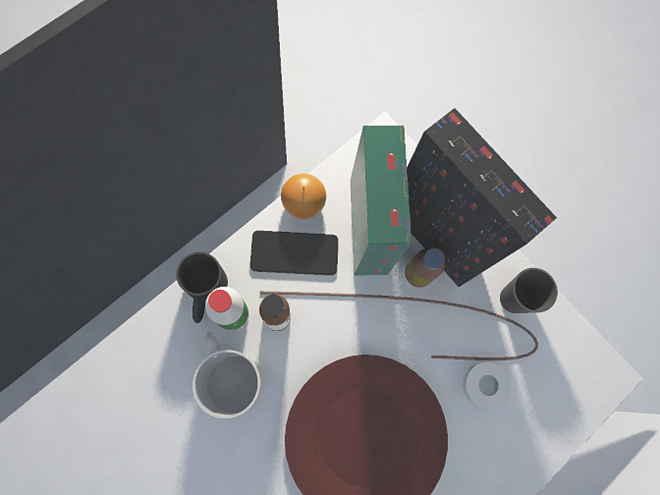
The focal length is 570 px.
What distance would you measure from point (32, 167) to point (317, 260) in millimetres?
501

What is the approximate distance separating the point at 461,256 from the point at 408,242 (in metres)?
0.146

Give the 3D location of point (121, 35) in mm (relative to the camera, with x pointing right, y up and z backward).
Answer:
(-313, 318, -863)

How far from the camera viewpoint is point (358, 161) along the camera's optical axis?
0.829 meters

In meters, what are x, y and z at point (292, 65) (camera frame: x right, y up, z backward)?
(-0.129, 0.626, -1.961)

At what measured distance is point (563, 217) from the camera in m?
1.878

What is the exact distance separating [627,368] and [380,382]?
408 mm

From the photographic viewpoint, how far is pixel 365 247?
76.0cm

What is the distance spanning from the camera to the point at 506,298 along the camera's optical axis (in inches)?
35.31

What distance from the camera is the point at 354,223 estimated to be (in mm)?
916

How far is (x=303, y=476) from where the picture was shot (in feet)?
2.776

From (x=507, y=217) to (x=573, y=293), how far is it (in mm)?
1306

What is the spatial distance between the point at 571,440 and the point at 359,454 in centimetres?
33.5

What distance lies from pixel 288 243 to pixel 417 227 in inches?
8.36

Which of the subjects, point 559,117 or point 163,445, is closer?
point 163,445

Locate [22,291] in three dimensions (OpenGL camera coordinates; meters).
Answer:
(-0.680, -0.097, -1.274)

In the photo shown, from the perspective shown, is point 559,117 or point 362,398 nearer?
point 362,398

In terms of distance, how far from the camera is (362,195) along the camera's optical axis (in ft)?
2.578

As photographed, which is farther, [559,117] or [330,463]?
[559,117]

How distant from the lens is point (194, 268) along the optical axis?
920 millimetres

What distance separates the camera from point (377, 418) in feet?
2.889
